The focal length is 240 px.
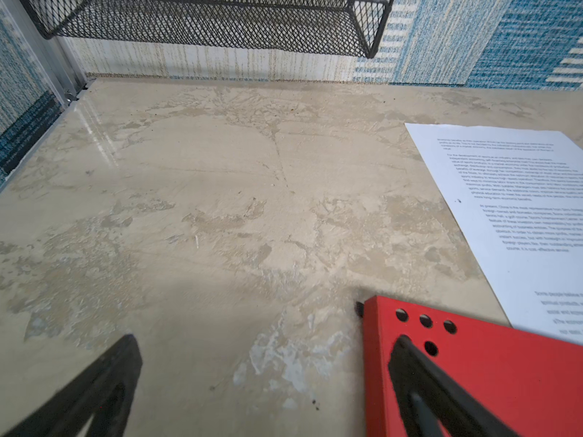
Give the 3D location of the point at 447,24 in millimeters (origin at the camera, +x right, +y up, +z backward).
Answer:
(228, 266, -368)

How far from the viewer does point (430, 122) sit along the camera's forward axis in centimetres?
34.2

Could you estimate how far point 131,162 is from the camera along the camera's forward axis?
24.9cm

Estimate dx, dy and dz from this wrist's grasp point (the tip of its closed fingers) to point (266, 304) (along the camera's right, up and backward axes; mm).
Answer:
(-12, -9, -82)

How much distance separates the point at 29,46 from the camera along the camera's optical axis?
28.9 centimetres

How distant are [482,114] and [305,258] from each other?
0.353 meters

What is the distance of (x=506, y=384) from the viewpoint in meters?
0.153

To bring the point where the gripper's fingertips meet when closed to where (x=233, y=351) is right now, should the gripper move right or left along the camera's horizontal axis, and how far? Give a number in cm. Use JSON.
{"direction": "left", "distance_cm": 3.1}

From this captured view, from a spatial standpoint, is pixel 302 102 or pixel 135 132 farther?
pixel 302 102

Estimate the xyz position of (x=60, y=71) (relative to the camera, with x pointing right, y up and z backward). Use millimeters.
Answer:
(-327, 194, -321)

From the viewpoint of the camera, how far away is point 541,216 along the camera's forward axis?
9.96 inches

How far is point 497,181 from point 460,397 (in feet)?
0.936

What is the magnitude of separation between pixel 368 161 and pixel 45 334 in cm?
30.8

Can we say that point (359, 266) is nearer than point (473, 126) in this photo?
Yes

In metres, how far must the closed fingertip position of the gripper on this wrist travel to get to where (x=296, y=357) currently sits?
0.074

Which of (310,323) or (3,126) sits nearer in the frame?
(310,323)

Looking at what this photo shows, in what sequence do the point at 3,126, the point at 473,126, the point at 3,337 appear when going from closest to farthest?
the point at 3,337 → the point at 3,126 → the point at 473,126

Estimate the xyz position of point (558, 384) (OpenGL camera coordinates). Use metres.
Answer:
(0.157, -0.092, -0.157)

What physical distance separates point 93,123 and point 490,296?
0.437m

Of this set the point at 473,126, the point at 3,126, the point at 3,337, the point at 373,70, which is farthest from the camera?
the point at 373,70

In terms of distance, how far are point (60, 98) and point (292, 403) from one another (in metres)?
0.466

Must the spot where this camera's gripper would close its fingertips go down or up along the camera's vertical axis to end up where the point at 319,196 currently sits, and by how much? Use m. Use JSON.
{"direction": "up", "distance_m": 0.069}

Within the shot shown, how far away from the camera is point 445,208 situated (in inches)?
9.74

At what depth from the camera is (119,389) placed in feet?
0.251

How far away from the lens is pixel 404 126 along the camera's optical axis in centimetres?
33.0

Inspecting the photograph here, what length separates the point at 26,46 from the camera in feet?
0.938

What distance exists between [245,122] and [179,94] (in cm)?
11.8
